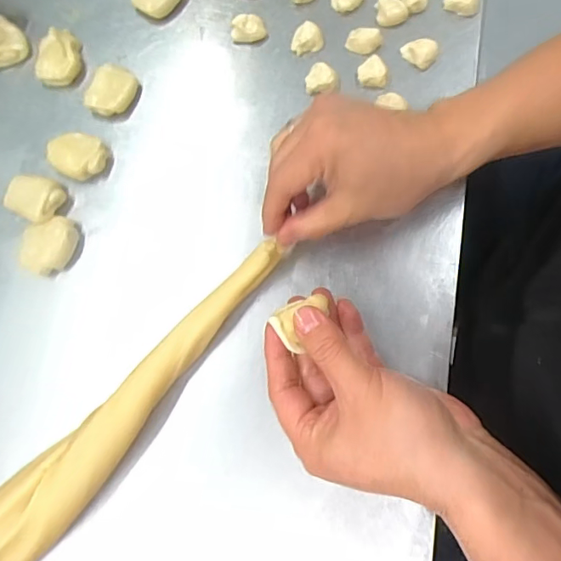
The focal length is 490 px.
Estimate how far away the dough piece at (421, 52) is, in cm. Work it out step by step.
Edge pixels: (399, 51), (438, 51)
True size ≈ 3.3 cm
Size in pixels = 438 − 399 = 39 px
Distance from the camera = focal length × true size ÷ size in pixels = 490 × 3.3 ÷ 39 = 41.5 cm
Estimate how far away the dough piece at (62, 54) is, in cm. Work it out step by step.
Edge pixels: (59, 29), (59, 88)
True size ≈ 5.2 cm
Size in pixels = 88 − 29 = 59 px
Distance from the camera = focal length × true size ÷ size in pixels = 490 × 5.2 ÷ 59 = 43.2 cm
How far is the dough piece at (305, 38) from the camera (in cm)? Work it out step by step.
Edge pixels: (306, 20), (306, 54)
True size ≈ 3.0 cm
Size in pixels = 54 − 20 = 34 px
Distance from the camera = focal length × true size ÷ size in pixels = 490 × 3.0 ÷ 34 = 43.2 cm
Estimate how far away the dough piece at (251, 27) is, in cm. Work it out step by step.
Edge pixels: (230, 30), (267, 30)
True size ≈ 3.2 cm
Size in pixels = 267 − 230 = 37 px
Distance from the camera = focal length × true size ÷ size in pixels = 490 × 3.2 ÷ 37 = 42.4 cm
